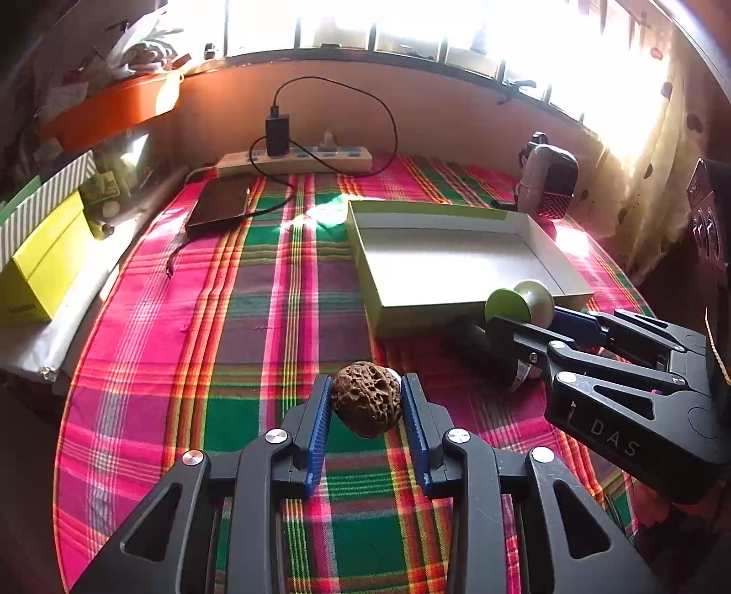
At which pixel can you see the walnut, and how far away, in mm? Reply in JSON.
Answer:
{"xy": [366, 405], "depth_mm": 99}

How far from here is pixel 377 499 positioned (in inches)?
5.14

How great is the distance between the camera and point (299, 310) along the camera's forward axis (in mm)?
214

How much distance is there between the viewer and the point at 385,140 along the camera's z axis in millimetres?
490

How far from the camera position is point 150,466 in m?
0.117

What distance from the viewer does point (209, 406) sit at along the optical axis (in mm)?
154

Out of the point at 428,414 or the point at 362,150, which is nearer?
the point at 428,414

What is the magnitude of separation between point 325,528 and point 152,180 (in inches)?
21.78

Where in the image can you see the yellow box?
(50,265)

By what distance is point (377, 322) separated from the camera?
189 millimetres

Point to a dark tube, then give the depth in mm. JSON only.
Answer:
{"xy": [475, 340], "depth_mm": 180}

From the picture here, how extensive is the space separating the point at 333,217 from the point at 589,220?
78.0cm

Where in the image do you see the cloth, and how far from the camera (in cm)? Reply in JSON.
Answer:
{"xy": [183, 365], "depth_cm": 16.9}

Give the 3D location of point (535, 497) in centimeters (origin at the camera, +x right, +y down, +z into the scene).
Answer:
(4.4, 4.8, 5.0)

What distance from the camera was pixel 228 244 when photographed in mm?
260

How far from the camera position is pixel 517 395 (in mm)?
182

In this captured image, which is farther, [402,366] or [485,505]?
[402,366]

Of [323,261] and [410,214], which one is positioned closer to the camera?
[323,261]

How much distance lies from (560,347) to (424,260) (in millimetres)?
186

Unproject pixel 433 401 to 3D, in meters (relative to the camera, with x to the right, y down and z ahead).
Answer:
(0.045, 0.060, 0.175)

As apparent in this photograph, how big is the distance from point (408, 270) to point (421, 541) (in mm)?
218
